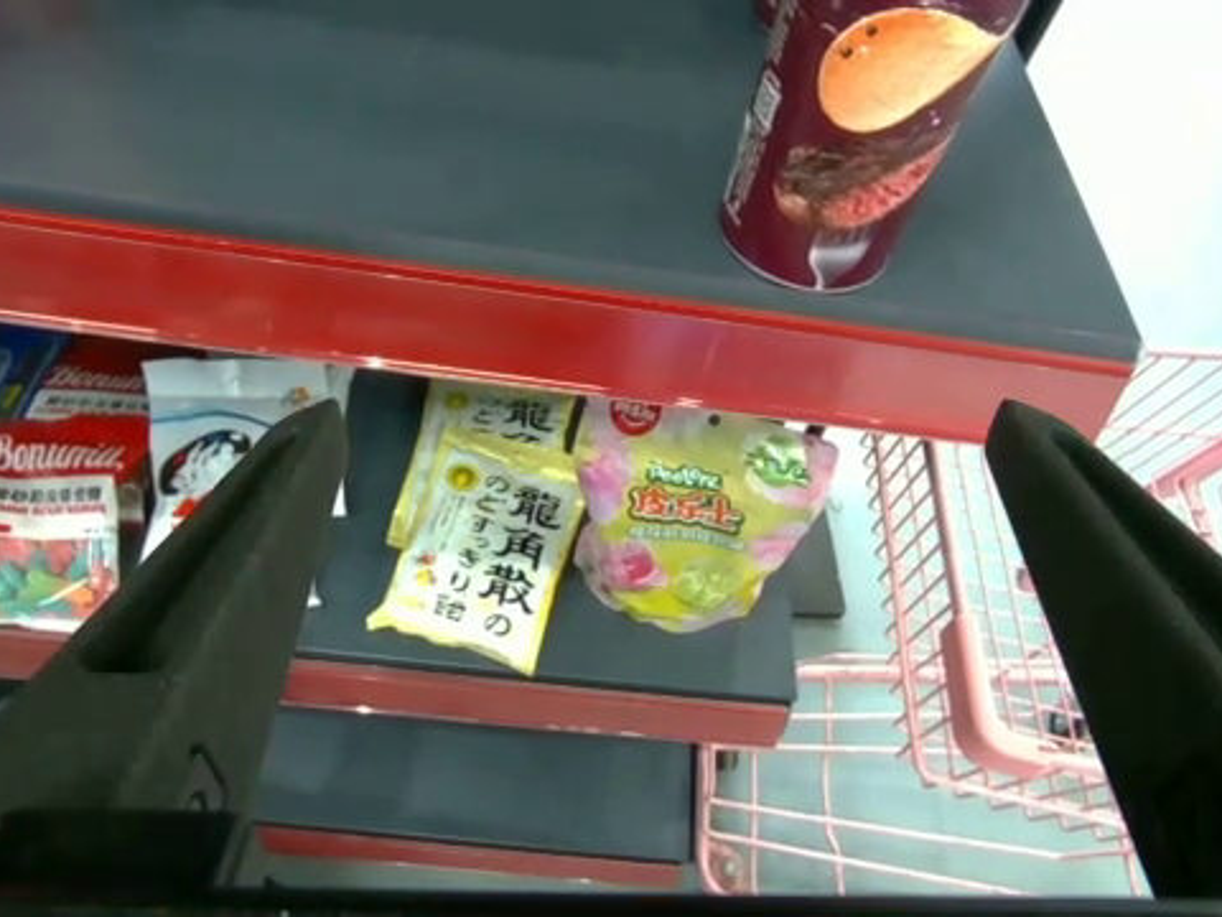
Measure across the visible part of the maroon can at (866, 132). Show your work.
Actual size ≈ 6.1 cm
Endpoints: (754, 100), (943, 154)
Size in the image = √((943 − 754)² + (154 − 100)²) = 197 px
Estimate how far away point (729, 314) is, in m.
0.298
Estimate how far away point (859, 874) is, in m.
1.005
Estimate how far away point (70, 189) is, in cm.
28.5
